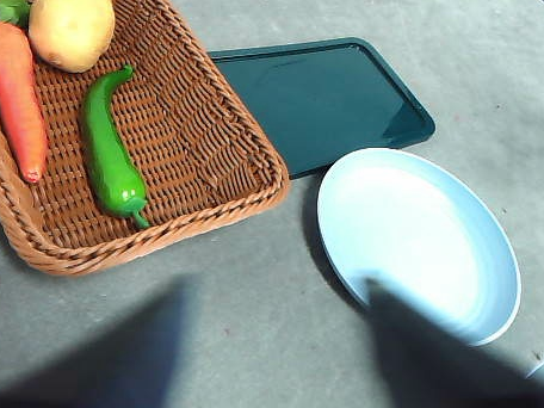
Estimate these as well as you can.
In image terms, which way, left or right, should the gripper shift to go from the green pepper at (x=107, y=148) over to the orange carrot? left
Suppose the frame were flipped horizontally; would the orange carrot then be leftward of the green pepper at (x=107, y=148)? no
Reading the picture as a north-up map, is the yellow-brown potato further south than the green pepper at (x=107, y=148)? no
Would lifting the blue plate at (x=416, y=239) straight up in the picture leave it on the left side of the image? no
